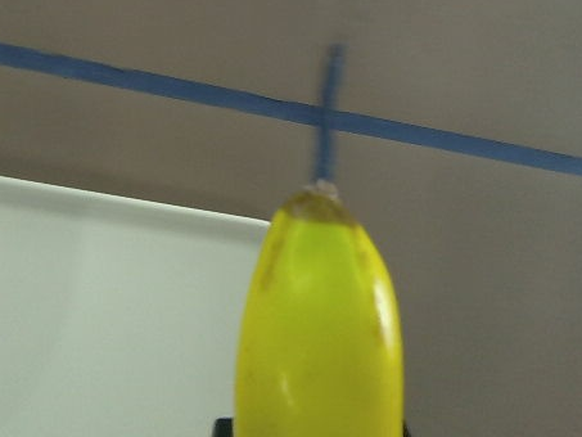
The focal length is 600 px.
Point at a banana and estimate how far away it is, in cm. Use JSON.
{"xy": [320, 363], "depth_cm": 12.5}
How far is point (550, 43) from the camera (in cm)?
34.9
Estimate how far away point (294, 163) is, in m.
0.30
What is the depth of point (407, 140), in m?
0.32
